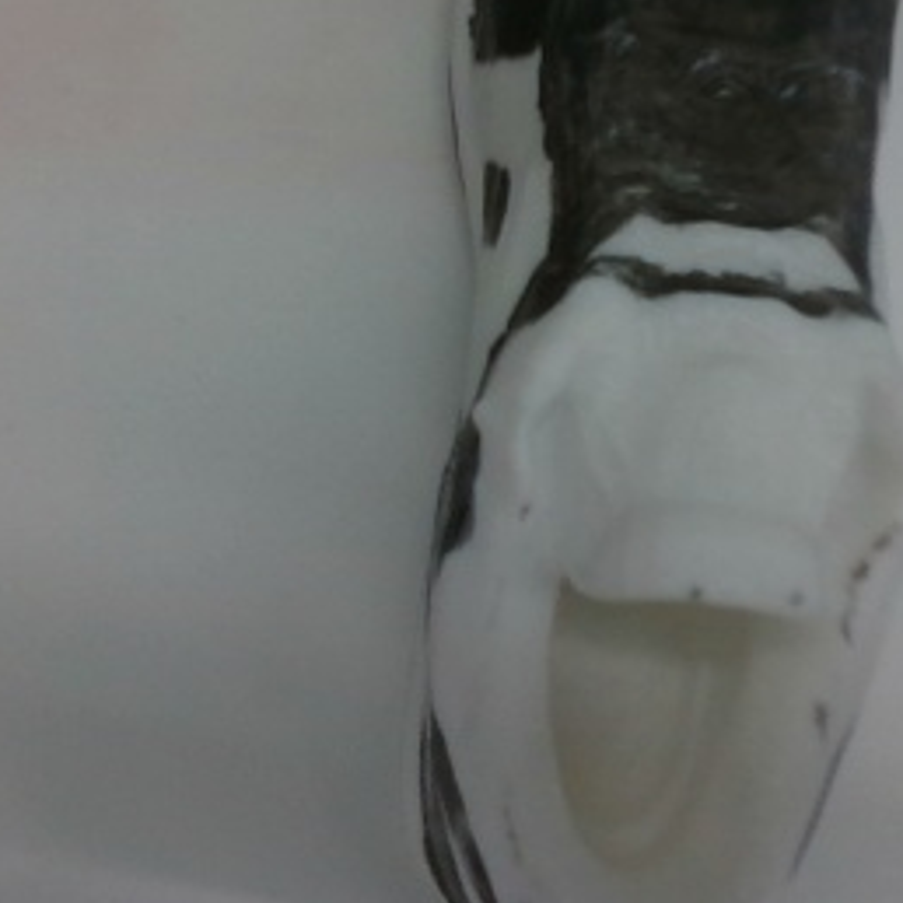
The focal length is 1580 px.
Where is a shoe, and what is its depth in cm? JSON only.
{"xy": [687, 481], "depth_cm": 14.7}
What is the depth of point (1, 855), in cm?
20.4
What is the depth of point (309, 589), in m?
0.21
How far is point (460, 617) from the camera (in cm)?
15.3
